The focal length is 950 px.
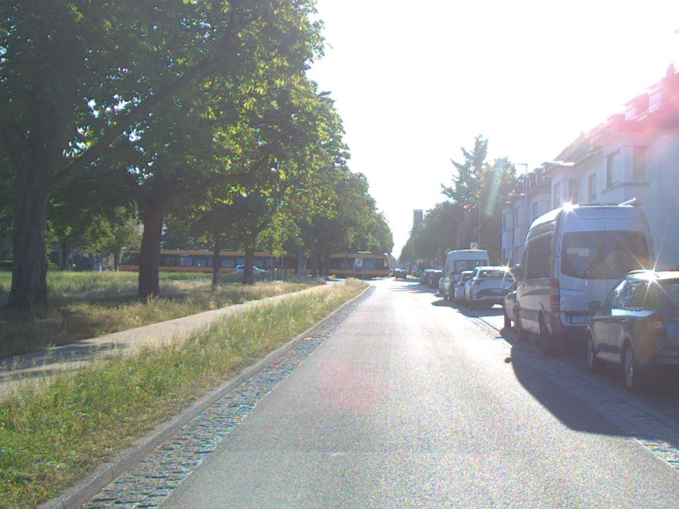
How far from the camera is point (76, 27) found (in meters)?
18.0

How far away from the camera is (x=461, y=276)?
138ft

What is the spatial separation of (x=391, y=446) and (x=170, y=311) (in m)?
19.0

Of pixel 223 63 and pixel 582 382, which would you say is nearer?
pixel 582 382

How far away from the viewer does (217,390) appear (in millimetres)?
11010

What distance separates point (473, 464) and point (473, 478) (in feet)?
1.92

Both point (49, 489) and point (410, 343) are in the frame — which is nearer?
point (49, 489)

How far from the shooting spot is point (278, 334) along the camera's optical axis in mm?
19024

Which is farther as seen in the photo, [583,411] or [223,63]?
[223,63]

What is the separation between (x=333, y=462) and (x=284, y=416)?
2.30 meters

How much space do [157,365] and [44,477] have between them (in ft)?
17.7

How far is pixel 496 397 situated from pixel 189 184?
64.8ft

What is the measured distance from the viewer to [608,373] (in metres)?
13.9

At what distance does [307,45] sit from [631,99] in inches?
1045

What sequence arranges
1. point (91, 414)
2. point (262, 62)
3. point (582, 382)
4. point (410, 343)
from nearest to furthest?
point (91, 414) → point (582, 382) → point (410, 343) → point (262, 62)

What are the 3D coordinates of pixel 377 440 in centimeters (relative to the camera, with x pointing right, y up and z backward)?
(33, -153, -817)

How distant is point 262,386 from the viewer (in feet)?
40.3

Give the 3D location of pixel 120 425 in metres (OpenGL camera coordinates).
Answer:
(-1.96, -1.47, -8.68)

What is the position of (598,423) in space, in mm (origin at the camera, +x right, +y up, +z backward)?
(2536, -1584, -9103)

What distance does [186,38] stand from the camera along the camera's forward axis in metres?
18.8

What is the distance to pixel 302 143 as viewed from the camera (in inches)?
1143

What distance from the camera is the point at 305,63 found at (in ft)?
71.5

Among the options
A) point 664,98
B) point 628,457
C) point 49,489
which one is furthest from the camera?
point 664,98
